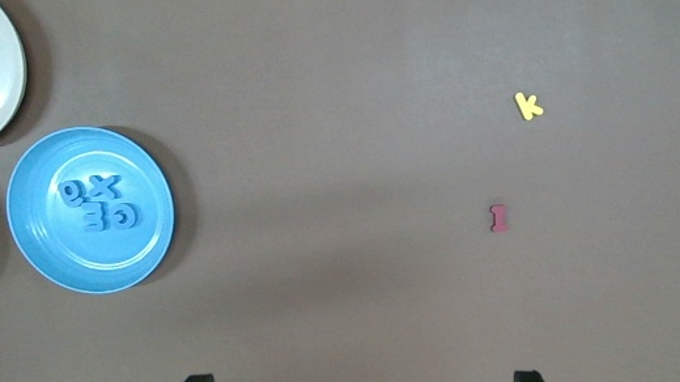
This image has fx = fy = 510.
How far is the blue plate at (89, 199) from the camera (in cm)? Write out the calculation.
True span ~ 19.6 cm
Edge pixels: (8, 209), (173, 209)
Apparent span = 173 - 8 = 165 px
Distance = focal length * true span / apparent span = 510 * 19.6 / 165 = 60.6 cm
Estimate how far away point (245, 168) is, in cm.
60.4
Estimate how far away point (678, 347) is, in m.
0.620
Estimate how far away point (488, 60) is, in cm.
58.1
